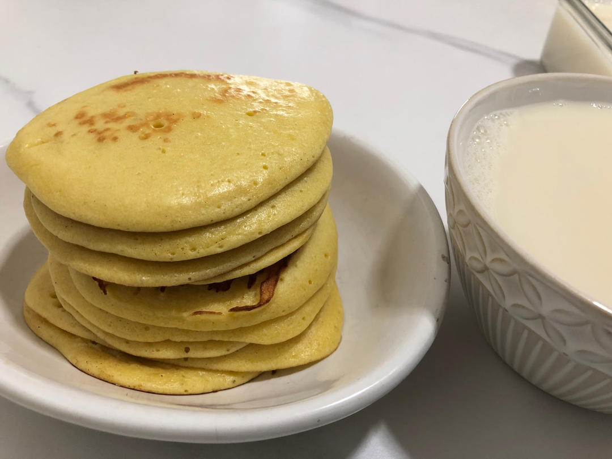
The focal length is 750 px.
[request] How long is the top pancake at <170, 149> in reality, in centimeters?
[reply] 10.2 centimetres
[request] How broad is the stack of pancake at <182, 230>, in centimeters?
[reply] 11.5 centimetres
[request] The top pancake at <170, 149> is how far from the stack of pancake at <182, 230>, in centimeters?
[reply] 2.7 centimetres
[request] distance from camera to the stack of pancake at <182, 230>, in centimeters?
[reply] 22.8 centimetres
